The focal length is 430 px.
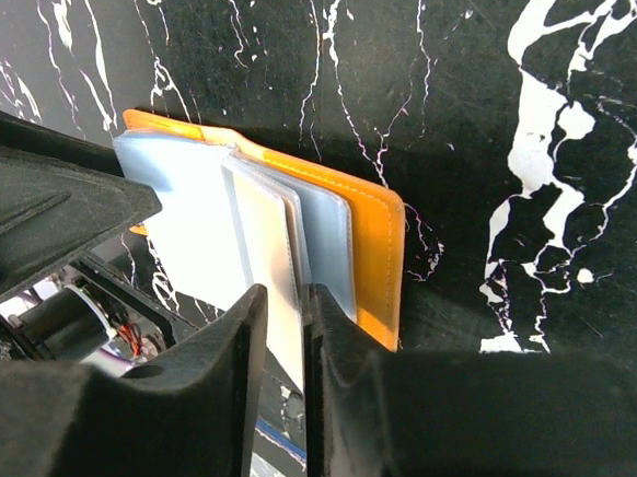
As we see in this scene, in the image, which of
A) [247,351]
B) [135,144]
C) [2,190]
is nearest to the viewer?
[247,351]

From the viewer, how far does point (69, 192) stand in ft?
0.55

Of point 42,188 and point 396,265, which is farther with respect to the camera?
point 42,188

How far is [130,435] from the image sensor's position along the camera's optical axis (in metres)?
0.04

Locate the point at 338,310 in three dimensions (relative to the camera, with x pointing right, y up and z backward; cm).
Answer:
(0.5, -1.9, -11.2)

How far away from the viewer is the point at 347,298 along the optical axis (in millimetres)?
150

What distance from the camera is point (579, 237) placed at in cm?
11.5

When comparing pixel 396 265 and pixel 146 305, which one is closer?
pixel 396 265

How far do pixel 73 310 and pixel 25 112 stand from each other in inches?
6.28

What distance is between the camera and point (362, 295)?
0.489 feet

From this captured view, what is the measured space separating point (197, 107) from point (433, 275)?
0.12 metres

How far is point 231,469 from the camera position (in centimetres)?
7.9

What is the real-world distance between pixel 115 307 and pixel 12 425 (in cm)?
37.2

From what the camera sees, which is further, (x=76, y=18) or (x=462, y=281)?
(x=76, y=18)

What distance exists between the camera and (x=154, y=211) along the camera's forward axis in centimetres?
18.6

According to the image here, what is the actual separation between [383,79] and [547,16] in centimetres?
4.3

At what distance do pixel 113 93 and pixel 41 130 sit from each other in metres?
0.04

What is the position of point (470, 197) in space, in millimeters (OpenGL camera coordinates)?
(44, 12, -127)

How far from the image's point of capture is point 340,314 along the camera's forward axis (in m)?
0.11

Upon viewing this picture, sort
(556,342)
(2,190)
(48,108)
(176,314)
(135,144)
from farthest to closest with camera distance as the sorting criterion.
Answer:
(176,314) > (48,108) > (135,144) > (2,190) > (556,342)

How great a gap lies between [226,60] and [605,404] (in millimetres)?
156

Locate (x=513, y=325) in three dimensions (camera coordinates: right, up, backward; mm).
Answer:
(63, -28, -140)

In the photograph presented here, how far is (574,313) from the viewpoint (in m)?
0.13
